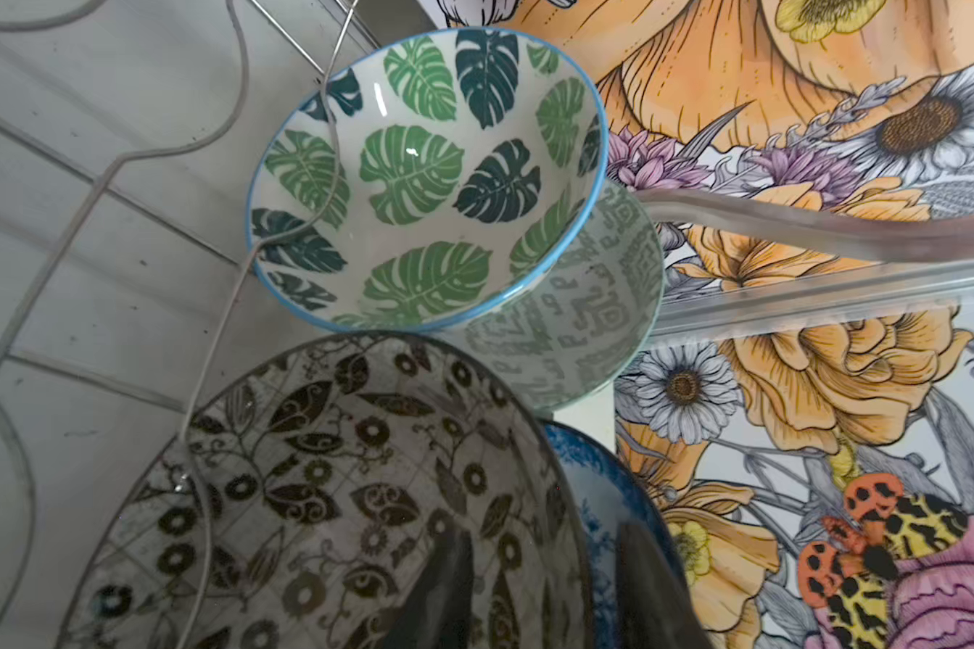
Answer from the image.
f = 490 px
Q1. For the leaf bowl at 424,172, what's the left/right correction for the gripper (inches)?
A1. left: 1.9 inches

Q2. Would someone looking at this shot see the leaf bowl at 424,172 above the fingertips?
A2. yes

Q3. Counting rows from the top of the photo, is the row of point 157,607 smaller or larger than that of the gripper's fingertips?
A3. larger

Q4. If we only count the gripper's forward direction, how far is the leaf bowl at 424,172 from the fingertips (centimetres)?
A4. 14.8 centimetres

